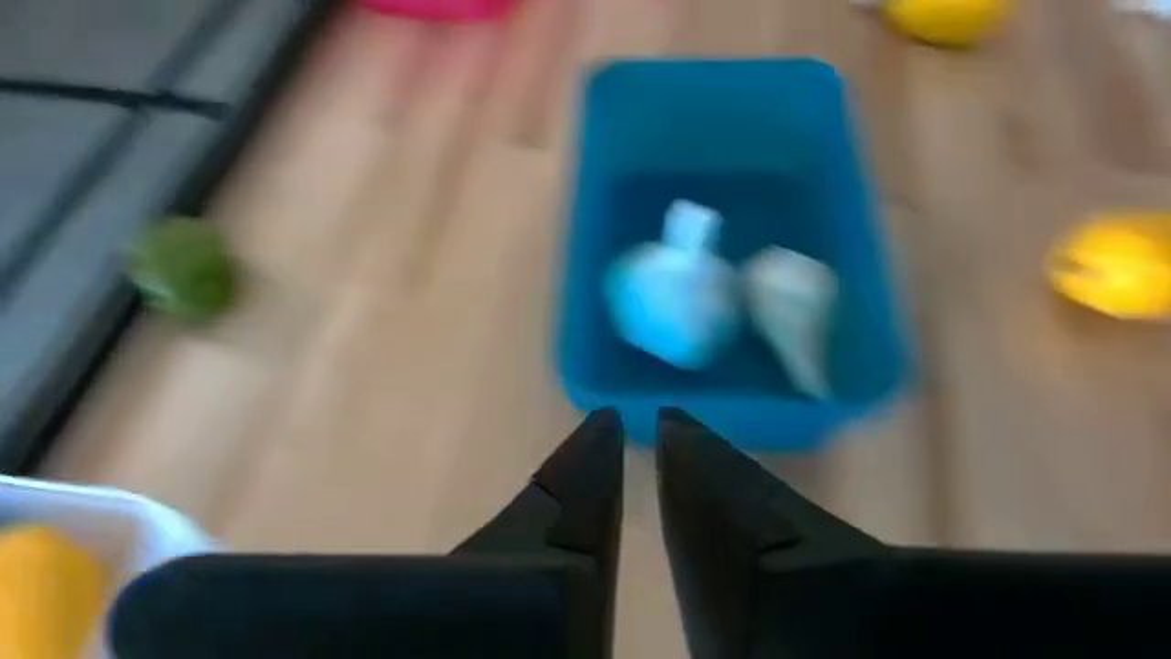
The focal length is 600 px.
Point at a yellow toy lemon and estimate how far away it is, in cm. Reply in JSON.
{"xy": [1111, 257], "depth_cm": 25.1}
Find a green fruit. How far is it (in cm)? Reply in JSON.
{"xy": [180, 257], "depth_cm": 28.4}
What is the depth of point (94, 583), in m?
0.215
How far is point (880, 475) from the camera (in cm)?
25.2
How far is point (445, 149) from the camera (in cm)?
36.2
